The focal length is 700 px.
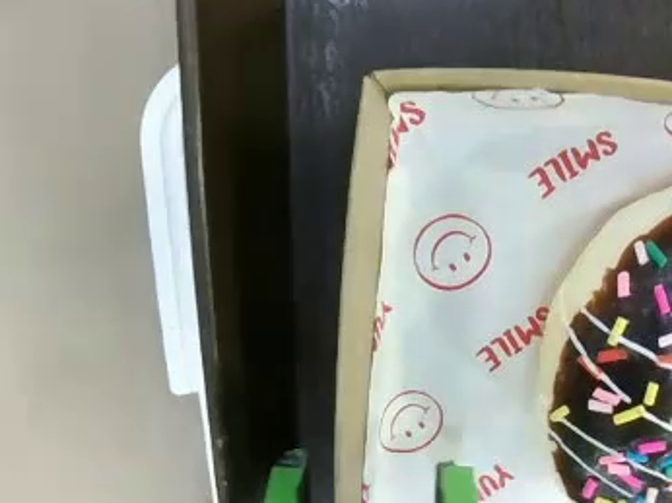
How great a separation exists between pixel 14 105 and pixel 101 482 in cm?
24.1

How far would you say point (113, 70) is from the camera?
0.345 m

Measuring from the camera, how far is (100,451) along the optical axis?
41.5 cm

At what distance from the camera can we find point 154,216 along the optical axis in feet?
1.130

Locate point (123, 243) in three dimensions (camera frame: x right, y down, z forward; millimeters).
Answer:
(-116, -5, 374)

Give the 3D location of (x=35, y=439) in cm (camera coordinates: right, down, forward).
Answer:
(-19.2, 11.7, 41.1)

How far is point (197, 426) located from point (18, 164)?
0.187 m

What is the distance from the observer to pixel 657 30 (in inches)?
6.73

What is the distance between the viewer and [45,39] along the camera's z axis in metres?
0.337

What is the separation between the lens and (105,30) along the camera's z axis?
0.338 metres

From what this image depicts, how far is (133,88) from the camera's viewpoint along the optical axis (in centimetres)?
34.8

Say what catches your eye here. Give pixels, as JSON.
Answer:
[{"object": "box", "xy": [358, 377]}]

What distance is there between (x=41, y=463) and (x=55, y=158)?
20.0 cm

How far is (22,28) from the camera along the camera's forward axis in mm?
334

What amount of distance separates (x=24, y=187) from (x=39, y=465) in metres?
0.184
